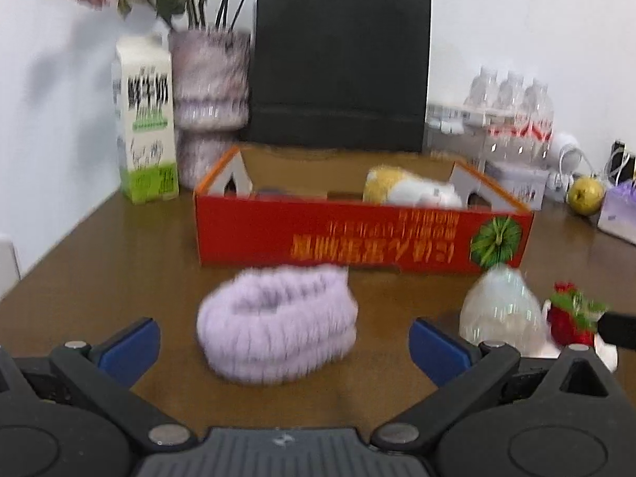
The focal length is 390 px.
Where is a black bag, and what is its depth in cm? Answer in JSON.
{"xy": [340, 63], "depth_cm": 51.4}
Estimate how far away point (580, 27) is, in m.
0.56
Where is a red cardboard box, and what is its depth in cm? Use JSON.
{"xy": [267, 204], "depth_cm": 33.4}
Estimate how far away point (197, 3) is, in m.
0.46
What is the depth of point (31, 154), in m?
0.66
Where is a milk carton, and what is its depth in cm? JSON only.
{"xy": [143, 93], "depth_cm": 47.6}
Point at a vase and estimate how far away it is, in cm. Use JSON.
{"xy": [209, 60], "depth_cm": 49.7}
